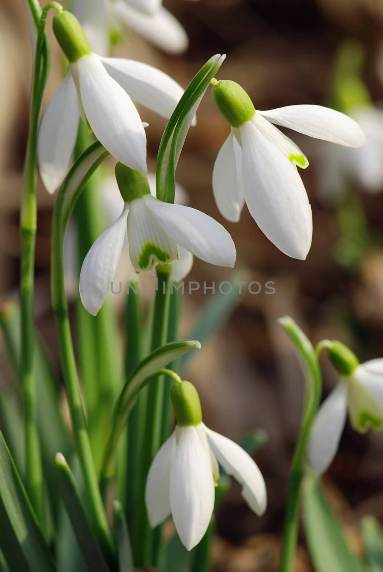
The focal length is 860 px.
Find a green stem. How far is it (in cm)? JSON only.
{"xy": [74, 378], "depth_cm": 13.6}
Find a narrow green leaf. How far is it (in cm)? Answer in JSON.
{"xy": [134, 391], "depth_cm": 13.2}
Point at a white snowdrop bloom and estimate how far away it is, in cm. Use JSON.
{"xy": [272, 164], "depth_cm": 11.7}
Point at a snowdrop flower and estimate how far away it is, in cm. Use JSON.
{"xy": [100, 103], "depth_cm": 11.9}
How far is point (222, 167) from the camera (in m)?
0.132
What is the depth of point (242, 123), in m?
0.122
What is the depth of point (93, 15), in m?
0.176
